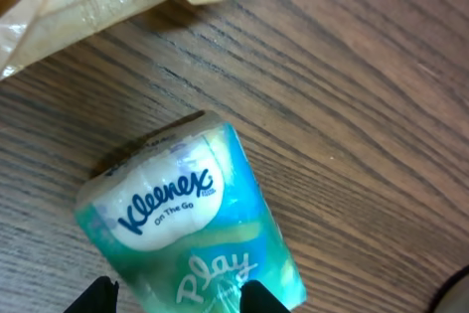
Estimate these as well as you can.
Query: How far does the tissue pack sit from the gripper fingertips? Tell me briefly.
Result: Estimated at 0.025 m.
